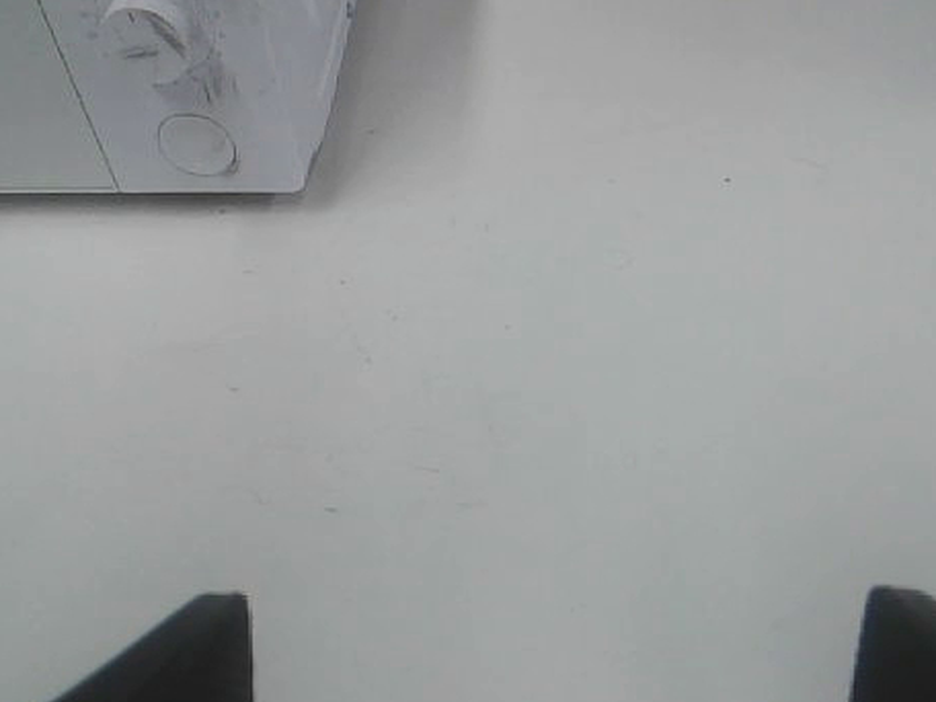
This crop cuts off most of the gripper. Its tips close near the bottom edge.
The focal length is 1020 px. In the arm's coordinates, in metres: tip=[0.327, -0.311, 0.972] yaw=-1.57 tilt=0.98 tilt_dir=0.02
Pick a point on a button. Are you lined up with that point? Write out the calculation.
Button: pixel (202, 138)
Where the gripper would land if lowered straight down: below the image
Error right in the image ≈ -0.165 m
Error up in the image ≈ 0.342 m
Image right, in the arm's axes = (cos(yaw), sin(yaw)) = (cos(-1.57), sin(-1.57)) = (0.001, -1.000)
Image up, in the arm's axes = (-sin(yaw), cos(yaw)) = (1.000, 0.001)
Move = error right × image right + error up × image up = -0.165 × (0.001, -1.000) + 0.342 × (1.000, 0.001) = (0.342, 0.165) m
Goal = tip + move = (0.327, -0.311) + (0.342, 0.165) = (0.669, -0.146) m
Length of the move = √(0.342² + 0.165²) = 0.380 m
Lined up (within 0.02 m)? 0.380 ≥ 0.02, so no
